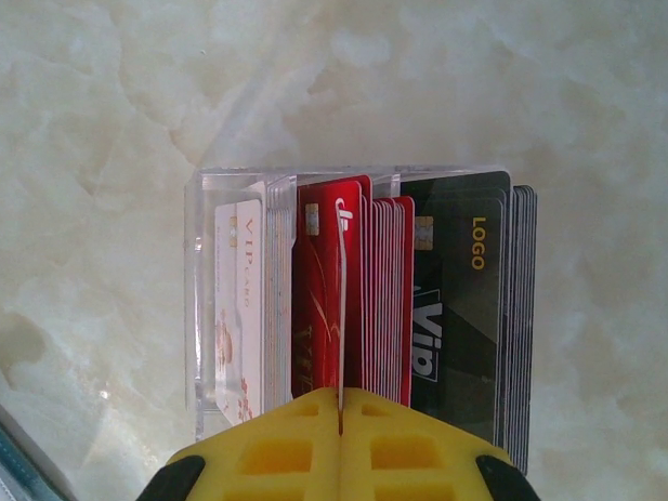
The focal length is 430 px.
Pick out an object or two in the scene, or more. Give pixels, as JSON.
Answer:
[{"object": "clear plastic box", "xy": [232, 192]}, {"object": "red credit card", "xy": [341, 301]}]

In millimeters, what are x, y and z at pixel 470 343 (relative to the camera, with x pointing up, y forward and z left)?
(-28, 125, -40)

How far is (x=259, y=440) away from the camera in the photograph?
70 millimetres

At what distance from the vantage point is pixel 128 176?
18.8cm

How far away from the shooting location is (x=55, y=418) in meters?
0.19

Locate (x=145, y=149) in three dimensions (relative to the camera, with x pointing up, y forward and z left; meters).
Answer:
(0.045, 0.187, 0.083)

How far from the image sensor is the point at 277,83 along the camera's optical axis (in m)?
0.19

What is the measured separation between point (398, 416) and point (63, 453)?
188mm

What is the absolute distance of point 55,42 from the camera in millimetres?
185

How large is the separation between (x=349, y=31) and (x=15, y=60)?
0.15m

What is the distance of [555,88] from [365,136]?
90mm

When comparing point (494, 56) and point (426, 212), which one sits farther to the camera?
point (494, 56)

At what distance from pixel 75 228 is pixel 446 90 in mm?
177

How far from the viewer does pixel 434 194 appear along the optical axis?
0.14 meters

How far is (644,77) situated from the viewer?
0.19m

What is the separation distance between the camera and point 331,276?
0.13 m
